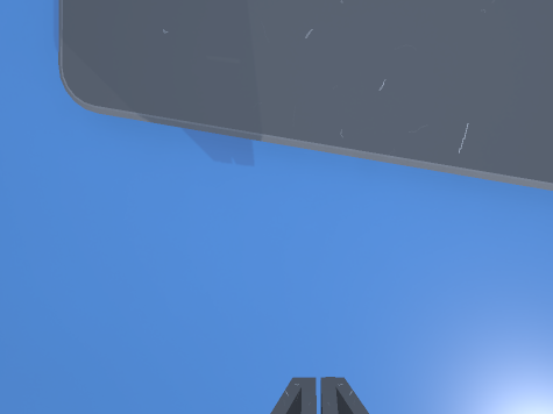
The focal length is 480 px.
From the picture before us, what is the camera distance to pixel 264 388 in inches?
5.53

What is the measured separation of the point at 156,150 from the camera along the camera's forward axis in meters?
0.127

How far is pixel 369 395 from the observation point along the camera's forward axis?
135mm

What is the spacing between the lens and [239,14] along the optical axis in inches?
4.21

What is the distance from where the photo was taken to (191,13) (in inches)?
4.27

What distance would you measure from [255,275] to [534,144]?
0.076 m

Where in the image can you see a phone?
(392, 45)

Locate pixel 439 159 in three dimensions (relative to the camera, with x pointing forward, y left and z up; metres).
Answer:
(0.107, -0.037, 0.011)

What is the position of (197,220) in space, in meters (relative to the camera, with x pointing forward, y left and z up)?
(0.130, 0.021, -0.004)

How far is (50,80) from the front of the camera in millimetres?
127

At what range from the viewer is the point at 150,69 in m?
0.113

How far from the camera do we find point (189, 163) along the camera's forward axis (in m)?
0.126
